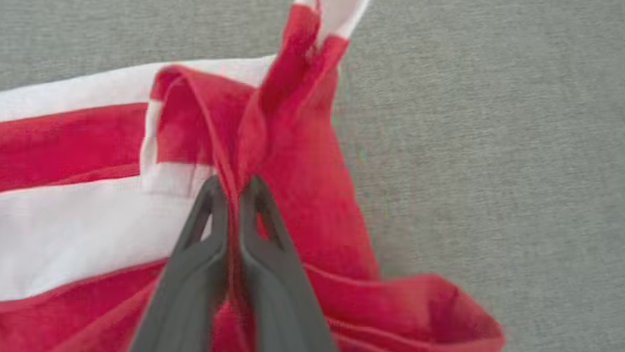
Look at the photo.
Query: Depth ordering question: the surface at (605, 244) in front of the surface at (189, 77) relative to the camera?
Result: no
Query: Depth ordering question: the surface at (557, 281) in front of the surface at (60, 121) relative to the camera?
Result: no
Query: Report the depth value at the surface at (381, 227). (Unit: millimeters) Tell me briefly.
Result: 164 millimetres or so.
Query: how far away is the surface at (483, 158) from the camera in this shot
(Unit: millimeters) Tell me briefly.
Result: Around 178 millimetres.
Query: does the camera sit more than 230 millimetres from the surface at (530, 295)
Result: no
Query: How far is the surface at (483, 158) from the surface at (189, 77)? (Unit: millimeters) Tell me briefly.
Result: Just about 120 millimetres.
